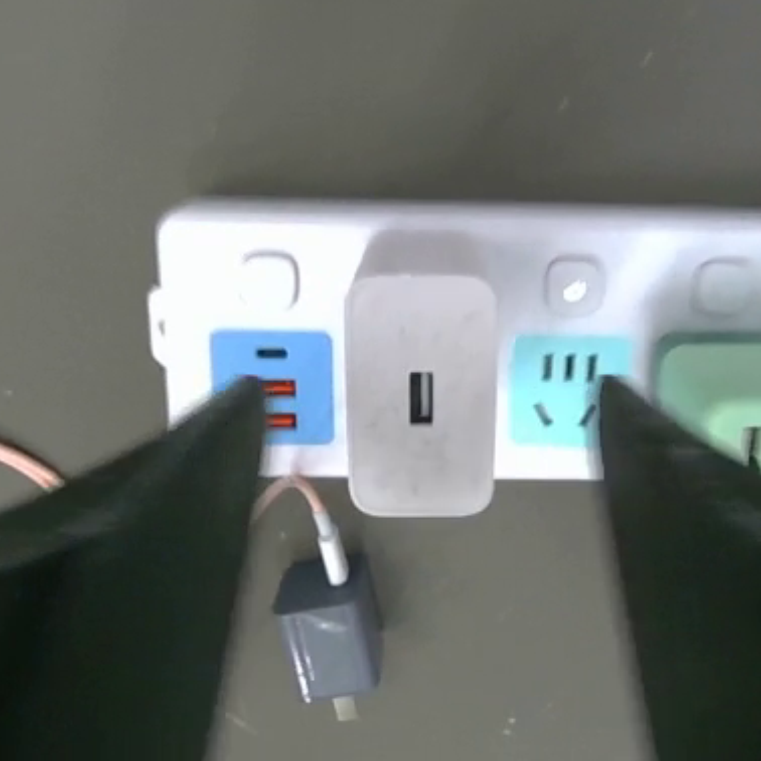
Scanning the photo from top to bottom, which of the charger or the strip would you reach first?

the strip

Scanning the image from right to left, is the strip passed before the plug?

yes

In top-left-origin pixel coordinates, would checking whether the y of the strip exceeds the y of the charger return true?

no

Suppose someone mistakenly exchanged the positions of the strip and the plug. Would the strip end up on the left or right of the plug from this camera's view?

left

